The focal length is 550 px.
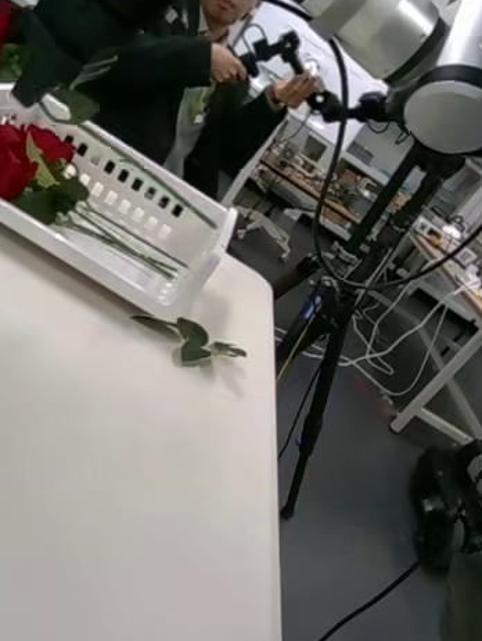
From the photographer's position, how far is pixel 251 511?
49.7 centimetres

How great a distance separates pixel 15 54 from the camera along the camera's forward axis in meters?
0.425

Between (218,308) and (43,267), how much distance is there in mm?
282

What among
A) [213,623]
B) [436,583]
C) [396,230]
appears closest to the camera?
[213,623]

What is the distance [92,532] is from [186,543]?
3.11 inches

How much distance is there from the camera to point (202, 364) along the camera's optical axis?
657mm

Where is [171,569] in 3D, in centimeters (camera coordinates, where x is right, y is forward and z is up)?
(-5.1, 39.5, -18.1)

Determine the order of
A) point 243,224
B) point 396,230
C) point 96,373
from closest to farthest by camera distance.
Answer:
point 96,373, point 396,230, point 243,224

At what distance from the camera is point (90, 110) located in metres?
0.475

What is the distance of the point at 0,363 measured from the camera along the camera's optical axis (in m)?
0.458

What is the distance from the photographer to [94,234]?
0.749 meters

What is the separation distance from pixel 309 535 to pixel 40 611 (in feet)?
5.326

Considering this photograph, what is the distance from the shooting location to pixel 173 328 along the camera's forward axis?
68.3 centimetres

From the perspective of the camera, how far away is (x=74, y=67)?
43.0 cm

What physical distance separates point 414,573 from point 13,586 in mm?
1959

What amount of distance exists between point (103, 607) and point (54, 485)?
9.3 centimetres

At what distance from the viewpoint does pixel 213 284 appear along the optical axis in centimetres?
88.1

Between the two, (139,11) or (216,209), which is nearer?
(139,11)

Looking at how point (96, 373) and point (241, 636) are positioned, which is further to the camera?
point (96, 373)

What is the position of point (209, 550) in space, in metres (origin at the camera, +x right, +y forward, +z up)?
(-0.025, 0.432, -0.181)

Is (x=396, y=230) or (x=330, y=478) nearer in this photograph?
(x=396, y=230)

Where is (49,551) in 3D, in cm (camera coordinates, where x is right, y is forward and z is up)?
(-12.4, 34.9, -15.0)

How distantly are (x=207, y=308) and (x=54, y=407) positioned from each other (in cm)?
37.1
